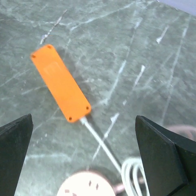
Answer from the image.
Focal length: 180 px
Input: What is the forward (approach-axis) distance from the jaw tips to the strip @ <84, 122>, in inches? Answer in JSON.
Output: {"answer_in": 4.0}
